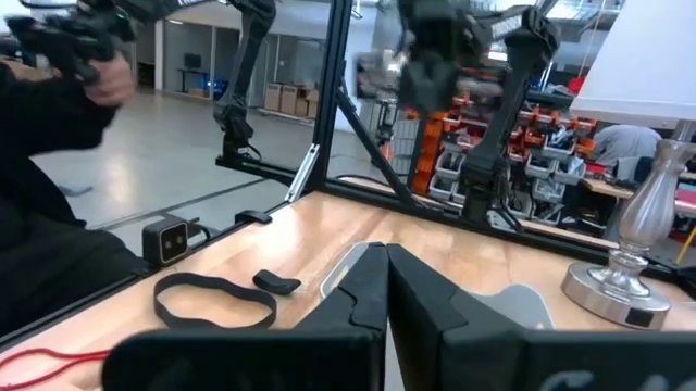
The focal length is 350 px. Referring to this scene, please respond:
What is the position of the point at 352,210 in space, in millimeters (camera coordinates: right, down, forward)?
(7, 25, 727)

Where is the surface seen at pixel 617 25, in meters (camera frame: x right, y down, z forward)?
(0.335, -0.216, 0.435)

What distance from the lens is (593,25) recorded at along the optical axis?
3.719 metres

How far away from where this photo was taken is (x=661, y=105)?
0.367 metres

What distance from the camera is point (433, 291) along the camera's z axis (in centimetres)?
7.1

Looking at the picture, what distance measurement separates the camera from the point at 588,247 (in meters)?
0.691

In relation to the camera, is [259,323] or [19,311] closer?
[259,323]

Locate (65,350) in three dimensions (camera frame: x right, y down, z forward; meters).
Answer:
(-0.237, 0.127, 0.290)

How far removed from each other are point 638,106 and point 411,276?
0.448 meters

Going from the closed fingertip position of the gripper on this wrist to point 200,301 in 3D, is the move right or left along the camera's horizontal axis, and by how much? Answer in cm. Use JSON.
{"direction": "left", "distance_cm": 17.0}

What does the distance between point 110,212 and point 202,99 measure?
11.502 ft

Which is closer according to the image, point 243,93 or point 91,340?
point 91,340

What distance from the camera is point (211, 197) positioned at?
9.466 ft

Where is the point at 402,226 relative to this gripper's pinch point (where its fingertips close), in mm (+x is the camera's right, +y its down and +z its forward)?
(94, 37, 576)

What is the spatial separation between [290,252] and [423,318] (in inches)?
18.18

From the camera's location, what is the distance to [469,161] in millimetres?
693

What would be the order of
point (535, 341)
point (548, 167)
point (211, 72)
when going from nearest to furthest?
point (535, 341)
point (548, 167)
point (211, 72)

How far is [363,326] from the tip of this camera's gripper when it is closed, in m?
0.052

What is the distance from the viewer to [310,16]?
4.925 m

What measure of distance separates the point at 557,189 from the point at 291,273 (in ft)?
6.733

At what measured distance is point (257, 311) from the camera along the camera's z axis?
375 millimetres

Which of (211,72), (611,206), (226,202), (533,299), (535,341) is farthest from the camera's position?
(211,72)

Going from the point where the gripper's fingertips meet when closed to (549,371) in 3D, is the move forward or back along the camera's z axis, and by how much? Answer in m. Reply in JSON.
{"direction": "back", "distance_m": 0.075}

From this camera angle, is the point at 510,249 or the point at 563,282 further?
the point at 510,249

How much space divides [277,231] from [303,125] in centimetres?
486.7

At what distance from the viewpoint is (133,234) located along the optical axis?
2.114 meters

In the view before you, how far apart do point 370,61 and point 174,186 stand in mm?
2960
